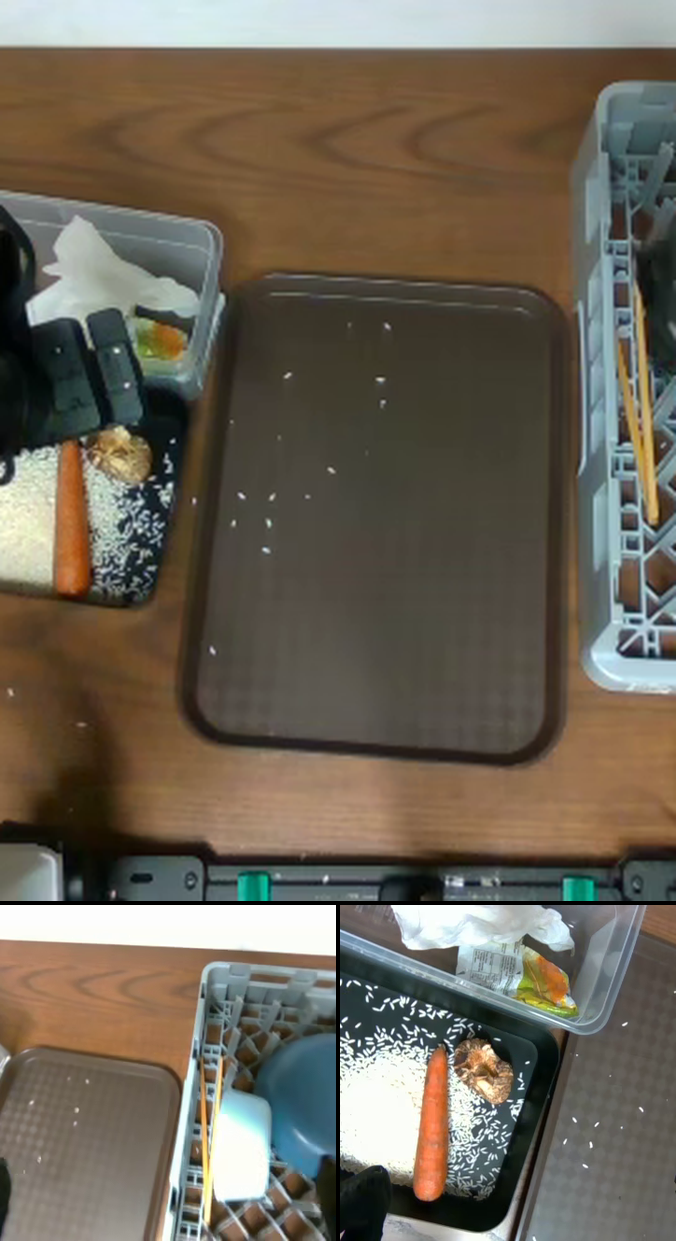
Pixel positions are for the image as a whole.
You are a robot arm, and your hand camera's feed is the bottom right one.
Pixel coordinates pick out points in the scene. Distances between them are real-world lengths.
1. How far do you reckon the spot at pixel (596, 1116) is from the spot at pixel (489, 1124)? Round it.
The 3D distance between the spot at pixel (596, 1116) and the spot at pixel (489, 1124) comes to 4 in.
2. How far do you reckon the yellow-green packet located at (534, 977) is from the spot at pixel (408, 987)? Round it.
The 3D distance between the yellow-green packet located at (534, 977) and the spot at pixel (408, 987) comes to 4 in.
3. How far do you reckon the spot at pixel (345, 1223) is from the orange carrot stick located at (428, 1124)? Round it.
The 3D distance between the spot at pixel (345, 1223) and the orange carrot stick located at (428, 1124) comes to 8 in.
4. How far do you reckon the spot at pixel (426, 1048) is from the spot at pixel (366, 998)? Round it.
The 3D distance between the spot at pixel (426, 1048) and the spot at pixel (366, 998) comes to 3 in.
5. Estimate the camera's range to the yellow-green packet located at (534, 977). Round it.
The estimated depth of the yellow-green packet located at (534, 977) from the camera is 10 in.
6. The spot at pixel (345, 1223) — depth? Round it.
The spot at pixel (345, 1223) appears at a camera distance of 3 in.
7. Give me the depth of the spot at pixel (489, 1124). Round it.
The distance from the camera to the spot at pixel (489, 1124) is 12 in.
